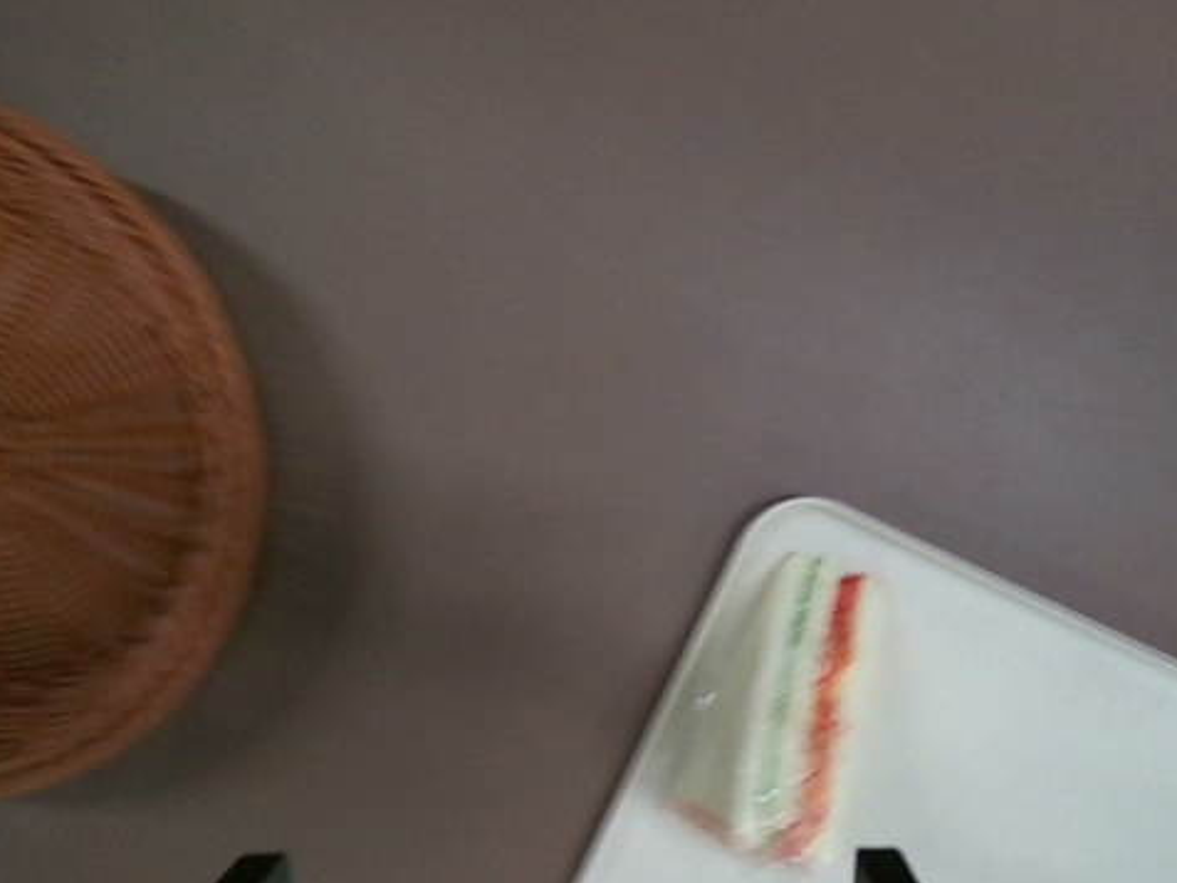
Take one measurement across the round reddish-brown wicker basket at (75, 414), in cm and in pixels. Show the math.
True size ≈ 25.2 cm
Opposite edges: (79, 154), (79, 772)
Size in the image = 772 − 154 = 618 px
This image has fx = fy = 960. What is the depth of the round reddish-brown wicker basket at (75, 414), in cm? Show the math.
Depth = focal length × true size / size in the image = 960 × 25.2 / 618 = 39.1 cm
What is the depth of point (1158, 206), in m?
0.44
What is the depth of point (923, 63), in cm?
42.9
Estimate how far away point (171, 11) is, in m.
0.42
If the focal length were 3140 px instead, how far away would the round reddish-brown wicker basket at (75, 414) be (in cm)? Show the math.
Depth = focal length × true size / size in the image = 3140 × 25.2 / 618 = 128.0 cm
